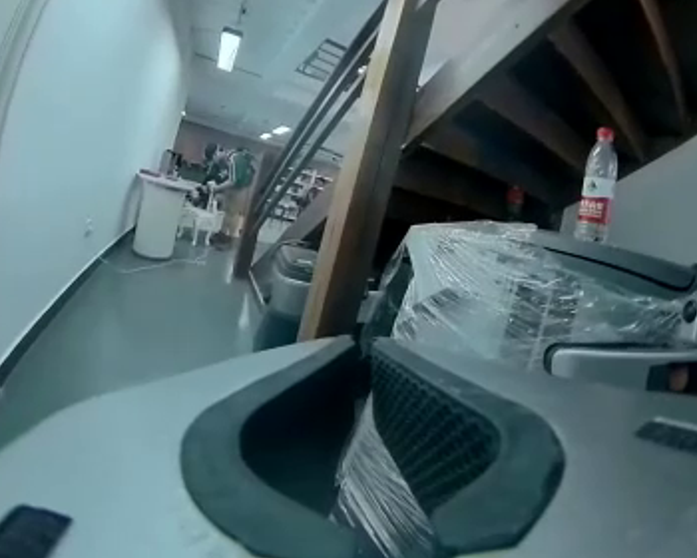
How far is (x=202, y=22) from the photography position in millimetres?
2208

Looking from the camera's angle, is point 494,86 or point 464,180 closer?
point 494,86

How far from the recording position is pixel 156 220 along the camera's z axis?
8.104 ft

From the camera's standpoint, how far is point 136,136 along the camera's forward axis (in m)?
2.07

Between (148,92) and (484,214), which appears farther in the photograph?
(148,92)

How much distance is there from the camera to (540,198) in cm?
138.2

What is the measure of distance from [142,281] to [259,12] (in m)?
2.52

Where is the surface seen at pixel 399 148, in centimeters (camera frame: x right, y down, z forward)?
(17.8, -44.9, 96.7)

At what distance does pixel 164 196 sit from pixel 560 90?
2.95 metres

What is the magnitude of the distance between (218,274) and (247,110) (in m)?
2.26

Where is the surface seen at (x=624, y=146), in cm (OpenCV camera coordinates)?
(128.9, -52.8, 98.8)

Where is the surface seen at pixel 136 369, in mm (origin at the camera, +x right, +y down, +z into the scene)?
(-996, 479, 1318)

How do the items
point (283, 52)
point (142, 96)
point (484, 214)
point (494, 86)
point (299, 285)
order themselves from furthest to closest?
point (283, 52) → point (142, 96) → point (484, 214) → point (299, 285) → point (494, 86)

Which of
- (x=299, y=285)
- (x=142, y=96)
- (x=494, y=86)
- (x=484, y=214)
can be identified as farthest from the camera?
(x=142, y=96)

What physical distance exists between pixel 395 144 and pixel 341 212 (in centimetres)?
30.5

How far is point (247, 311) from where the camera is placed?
2286 mm

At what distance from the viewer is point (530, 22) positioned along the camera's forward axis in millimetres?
513

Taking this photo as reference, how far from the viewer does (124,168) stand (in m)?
2.05

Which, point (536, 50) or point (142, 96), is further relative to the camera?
point (142, 96)

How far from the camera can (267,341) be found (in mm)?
1448

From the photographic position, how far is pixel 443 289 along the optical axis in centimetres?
57.9

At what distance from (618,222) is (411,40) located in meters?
1.42

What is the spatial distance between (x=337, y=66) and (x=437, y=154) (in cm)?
80.5
